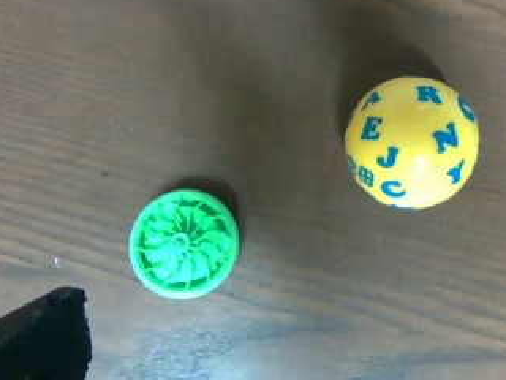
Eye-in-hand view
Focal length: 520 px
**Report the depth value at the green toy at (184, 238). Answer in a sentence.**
The green toy at (184, 238) is at a depth of 24.6 cm.

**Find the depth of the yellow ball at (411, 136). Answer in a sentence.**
The camera is separated from the yellow ball at (411, 136) by 22.8 cm.

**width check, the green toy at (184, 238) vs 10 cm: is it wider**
No

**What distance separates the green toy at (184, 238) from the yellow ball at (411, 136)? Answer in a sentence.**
The real-world distance between the green toy at (184, 238) and the yellow ball at (411, 136) is approximately 11.8 cm.

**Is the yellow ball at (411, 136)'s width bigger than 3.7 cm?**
Yes

